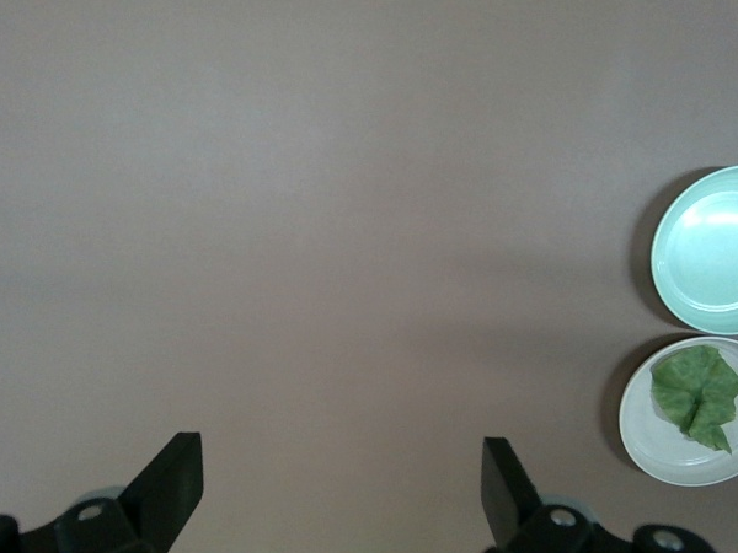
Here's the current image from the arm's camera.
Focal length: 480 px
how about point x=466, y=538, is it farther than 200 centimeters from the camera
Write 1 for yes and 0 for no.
0

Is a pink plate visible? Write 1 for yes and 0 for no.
0

